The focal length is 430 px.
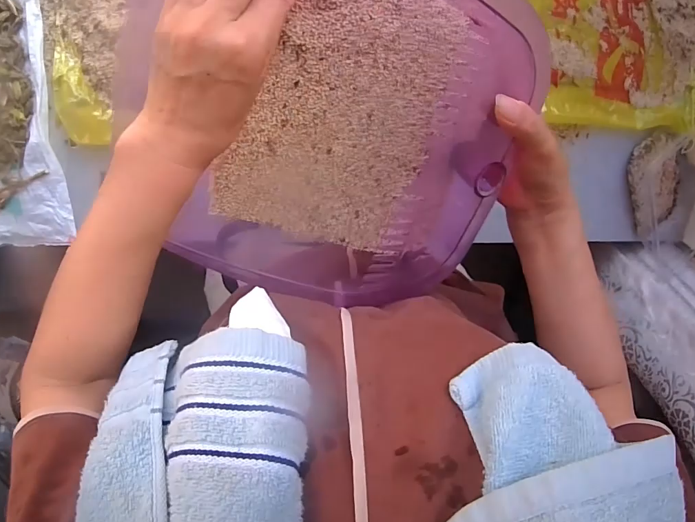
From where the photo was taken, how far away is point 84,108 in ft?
1.346

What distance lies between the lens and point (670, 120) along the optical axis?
1.695 ft

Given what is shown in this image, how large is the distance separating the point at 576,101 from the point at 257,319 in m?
0.519

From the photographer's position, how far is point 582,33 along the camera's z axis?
453 mm

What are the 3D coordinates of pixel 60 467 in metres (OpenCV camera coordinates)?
(-0.154, 0.121, 0.177)

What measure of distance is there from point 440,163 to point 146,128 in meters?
0.195

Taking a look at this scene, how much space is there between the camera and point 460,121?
27.3cm

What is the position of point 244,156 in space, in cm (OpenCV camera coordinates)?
(-7.3, -7.5, 29.1)

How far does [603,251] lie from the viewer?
0.711 meters

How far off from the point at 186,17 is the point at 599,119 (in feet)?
1.860

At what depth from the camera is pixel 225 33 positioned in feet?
0.576

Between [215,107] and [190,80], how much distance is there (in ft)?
0.063

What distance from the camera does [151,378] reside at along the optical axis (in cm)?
21.2

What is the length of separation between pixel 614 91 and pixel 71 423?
0.717 meters

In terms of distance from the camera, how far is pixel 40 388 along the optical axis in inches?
8.75

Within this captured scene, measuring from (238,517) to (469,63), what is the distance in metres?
0.283

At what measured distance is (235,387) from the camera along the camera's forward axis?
17.6cm

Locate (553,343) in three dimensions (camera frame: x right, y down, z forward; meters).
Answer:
(0.168, 0.068, 0.313)
